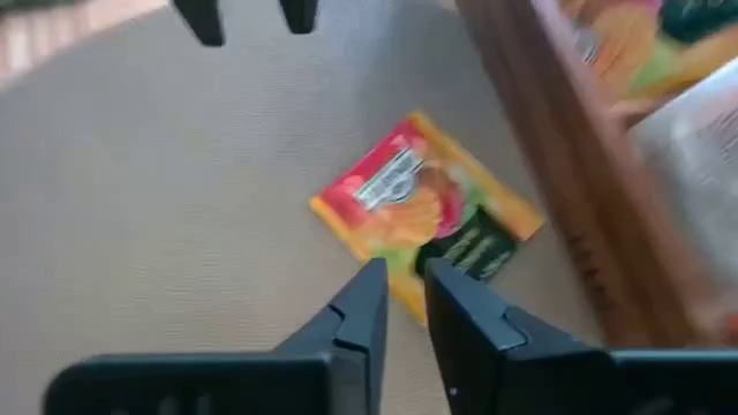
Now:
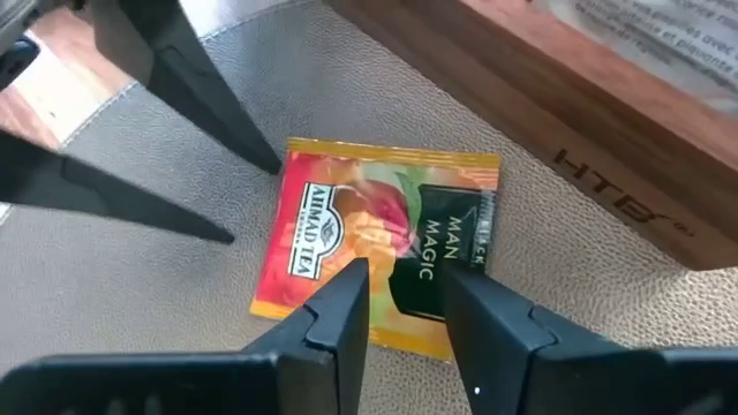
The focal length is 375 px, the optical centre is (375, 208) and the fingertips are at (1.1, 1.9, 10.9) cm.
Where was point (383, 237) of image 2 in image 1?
[435, 218]
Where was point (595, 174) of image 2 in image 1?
[593, 263]
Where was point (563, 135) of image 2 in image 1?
[589, 225]
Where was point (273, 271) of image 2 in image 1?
[345, 186]
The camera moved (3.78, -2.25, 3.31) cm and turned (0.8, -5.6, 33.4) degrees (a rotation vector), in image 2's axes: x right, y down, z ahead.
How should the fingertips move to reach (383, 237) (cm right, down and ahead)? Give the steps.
Same point in image 1: (435, 218)
Lens distortion: small
With the camera's turn undone = (435, 218) rotated by (-0.8, 5.6, -33.4) degrees = (468, 177)
Shift in x = 468 - 383 = 85 px
Pixels from centre = 468 - 375 = 93 px
Depth = (focal length × move right - pixels from centre × move ahead) / shift = (375 × 3.78 - 93 × 3.31) / 85 = (1417.5 - 307.83) / 85 = 1109.67 / 85 = 13.1 cm
Right of the camera = (x - centre x) × depth / focal length = (383 - 375) × 13.1 / 375 = 0.3 cm
Down from the camera = (y - centre y) × depth / focal length = (237 - 208) × 13.1 / 375 = 1.0 cm
Offset = (right, down, depth) - fingertips = (0.3, 1.0, 13.1) - (1.1, 1.9, 10.9) = (-0.8, -0.9, 2.2) cm
Would the fingertips close on that exact spot? no
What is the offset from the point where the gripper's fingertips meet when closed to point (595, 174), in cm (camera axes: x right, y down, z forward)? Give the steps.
Same point in image 1: (593, 263)
Lens distortion: small
With the camera's turn undone = (593, 263) rotated by (-0.8, 5.6, -33.4) degrees = (639, 123)
Shift in y = 123 - 174 = -51 px
Pixels from centre = 123 - 208 = -85 px
Depth = (focal length × move down - pixels from centre × move ahead) / shift = (375 × (-2.25) - (-85) × 3.31) / (-51) = (-843.75 - (-281.35)) / (-51) = -562.4 / (-51) = 11.0 cm
Right of the camera = (x - centre x) × depth / focal length = (595 - 375) × 11.0 / 375 = 6.5 cm
Down from the camera = (y - centre y) × depth / focal length = (174 - 208) × 11.0 / 375 = -1.0 cm
Offset = (right, down, depth) - fingertips = (6.5, -1.0, 11.0) - (1.1, 1.9, 10.9) = (5.4, -2.9, 0.1) cm
Would the fingertips close on that exact spot? no
